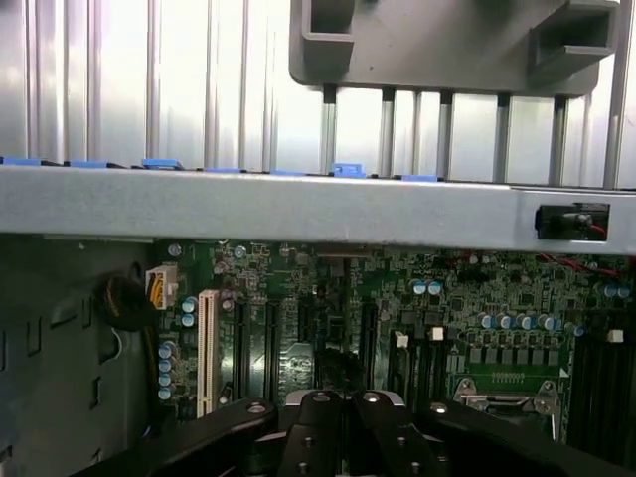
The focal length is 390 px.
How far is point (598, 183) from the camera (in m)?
0.271
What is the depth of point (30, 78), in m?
0.255
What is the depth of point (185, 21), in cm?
25.6
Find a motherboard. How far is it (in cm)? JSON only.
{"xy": [475, 328], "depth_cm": 25.5}
